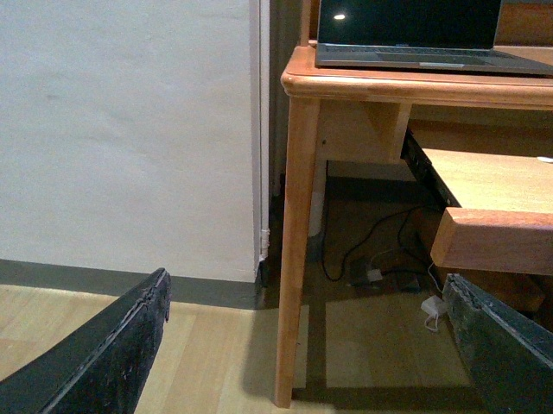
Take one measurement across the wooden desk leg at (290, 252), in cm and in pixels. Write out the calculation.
Physical size ≈ 3.7 cm
Opposite edges: (282, 252), (305, 253)
Size in pixels = sqrt((305 - 282)^2 + (253 - 252)^2) = 23 px
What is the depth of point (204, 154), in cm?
77.3
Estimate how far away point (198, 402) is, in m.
0.79
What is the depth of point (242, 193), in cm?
82.2
